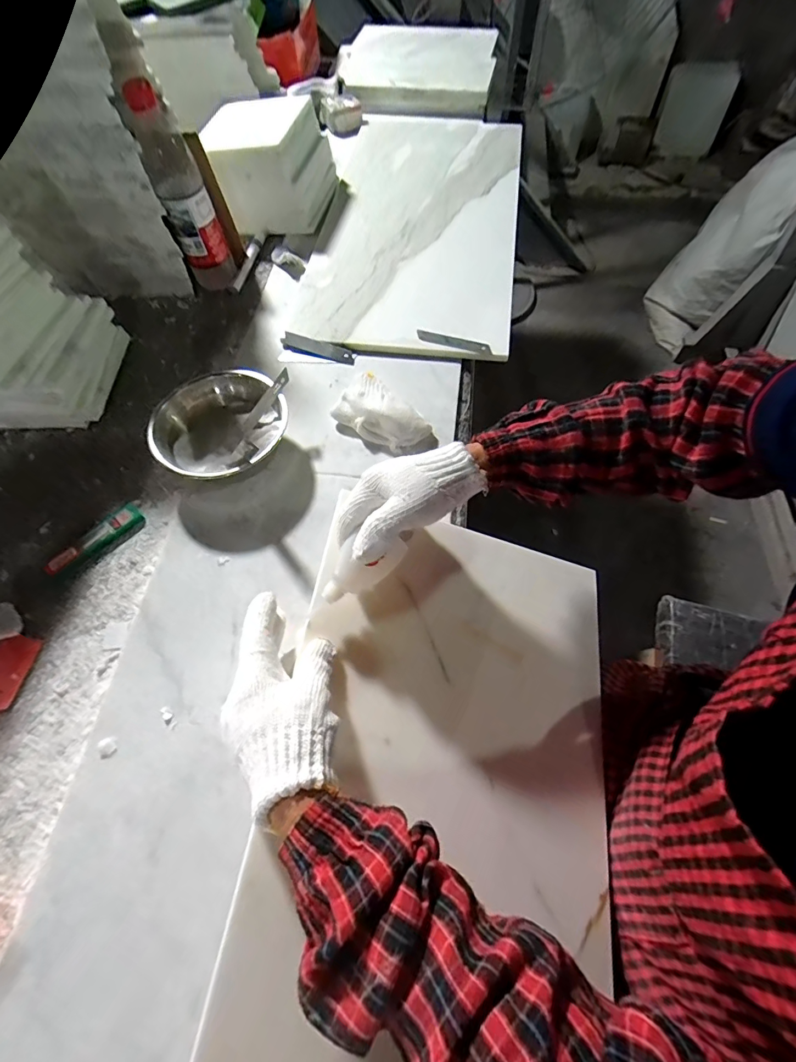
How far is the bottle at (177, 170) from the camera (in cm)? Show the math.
Edge pixels: (133, 76), (223, 290)
True size ≈ 31.3 cm
Size in pixels = √((223 - 133)² + (290 - 76)²) = 232 px
Focal length ≈ 440 px
Depth = focal length × true size / size in pixels = 440 × 31.3 / 232 = 59.4 cm
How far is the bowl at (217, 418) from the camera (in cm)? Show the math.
Edge pixels: (147, 425), (286, 424)
True size ≈ 15.9 cm
Size in pixels = √((286 - 147)² + (425 - 424)²) = 139 px
Depth = focal length × true size / size in pixels = 440 × 15.9 / 139 = 50.3 cm
